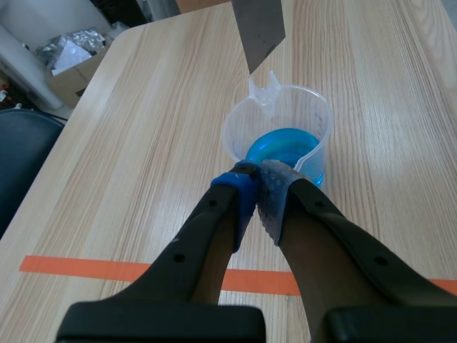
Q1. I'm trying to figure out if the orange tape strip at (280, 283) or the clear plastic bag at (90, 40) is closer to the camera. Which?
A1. the orange tape strip

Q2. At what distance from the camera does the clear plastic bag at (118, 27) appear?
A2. 2023 millimetres

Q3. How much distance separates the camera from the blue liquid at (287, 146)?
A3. 288 millimetres

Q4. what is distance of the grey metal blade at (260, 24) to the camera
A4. 163 millimetres

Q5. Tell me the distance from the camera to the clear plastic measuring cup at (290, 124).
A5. 287 millimetres

